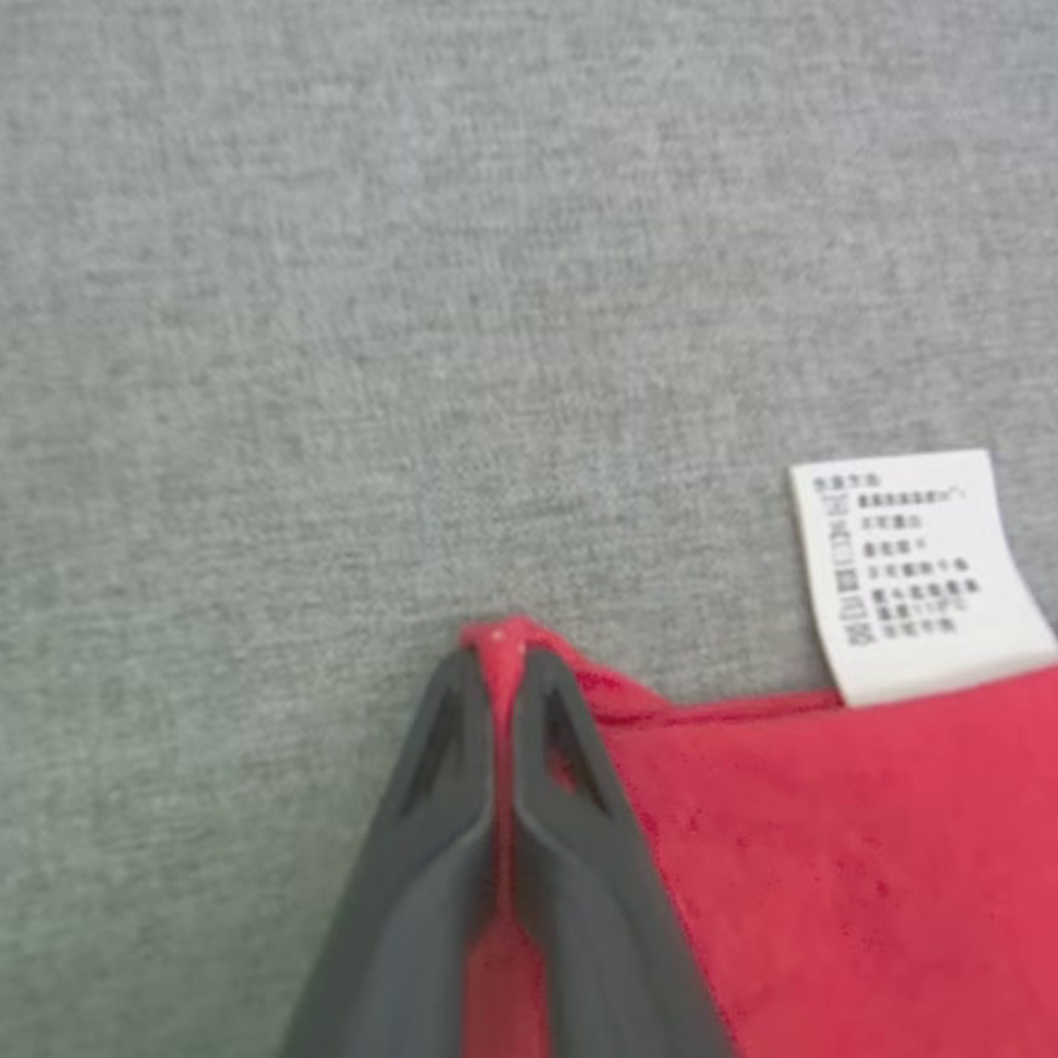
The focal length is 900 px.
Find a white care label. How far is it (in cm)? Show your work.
Position in the image: (917, 578)
Edge pixels: (901, 456), (949, 690)
Apparent size = √((949 - 901)² + (690 - 456)²) = 239 px
Actual size ≈ 2.9 cm
Distance = focal length × actual size / apparent size = 900 × 2.9 / 239 = 10.9 cm
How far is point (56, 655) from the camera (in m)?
0.092
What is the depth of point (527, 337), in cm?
10.3
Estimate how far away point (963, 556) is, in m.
0.108
